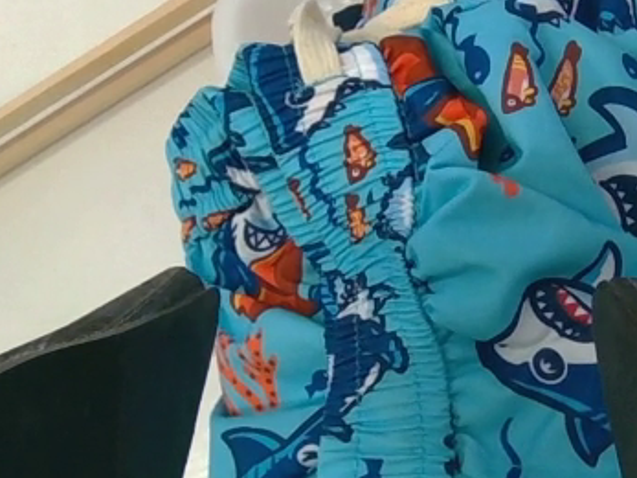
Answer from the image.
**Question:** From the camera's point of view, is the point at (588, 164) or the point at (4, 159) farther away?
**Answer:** The point at (4, 159).

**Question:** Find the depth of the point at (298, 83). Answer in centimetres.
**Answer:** 23.4 centimetres.

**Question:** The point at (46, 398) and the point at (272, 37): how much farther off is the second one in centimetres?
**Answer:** 32.0 centimetres.

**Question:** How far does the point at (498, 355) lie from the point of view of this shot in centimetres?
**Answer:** 20.4 centimetres.

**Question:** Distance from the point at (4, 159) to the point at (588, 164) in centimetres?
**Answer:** 43.4 centimetres.

